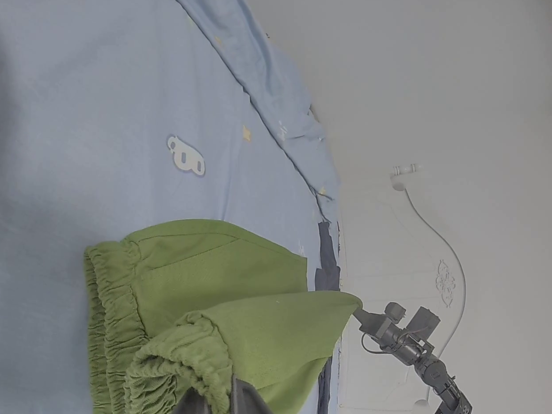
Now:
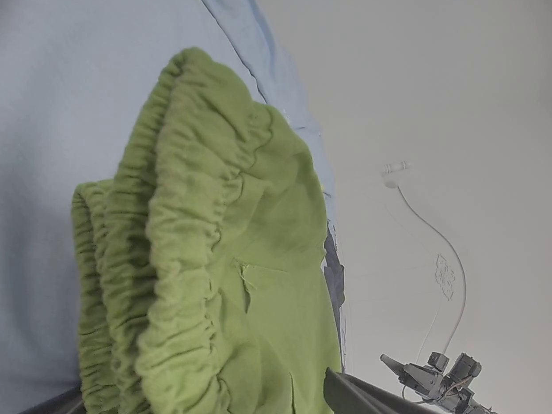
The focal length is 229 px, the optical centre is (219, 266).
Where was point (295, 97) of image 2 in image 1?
[292, 107]
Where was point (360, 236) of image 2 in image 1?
[364, 237]
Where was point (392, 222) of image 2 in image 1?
[397, 225]
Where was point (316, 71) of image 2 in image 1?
[329, 69]
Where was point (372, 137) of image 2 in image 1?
[383, 137]
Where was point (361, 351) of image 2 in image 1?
[356, 349]
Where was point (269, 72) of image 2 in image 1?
[265, 85]
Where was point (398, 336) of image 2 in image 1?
hidden
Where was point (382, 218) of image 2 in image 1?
[387, 220]
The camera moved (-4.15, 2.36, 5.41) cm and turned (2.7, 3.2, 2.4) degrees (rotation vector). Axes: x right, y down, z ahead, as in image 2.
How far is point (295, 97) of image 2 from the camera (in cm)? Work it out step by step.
Match in image 1: (292, 107)
Lens distortion: too large to triangulate
Depth ≈ 43.9 cm
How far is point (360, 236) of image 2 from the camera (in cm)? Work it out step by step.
Match in image 1: (364, 237)
Lens distortion: too large to triangulate
Depth ≈ 112.5 cm
